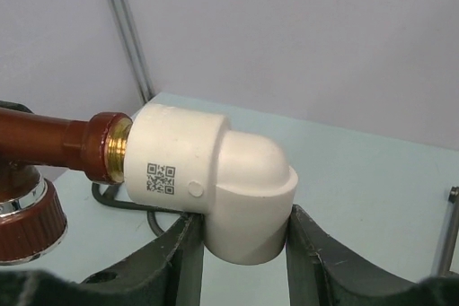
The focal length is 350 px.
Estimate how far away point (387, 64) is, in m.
0.61
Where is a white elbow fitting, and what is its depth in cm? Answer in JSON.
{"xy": [189, 163], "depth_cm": 11.3}
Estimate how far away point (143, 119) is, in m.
0.12
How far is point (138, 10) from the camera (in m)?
0.78
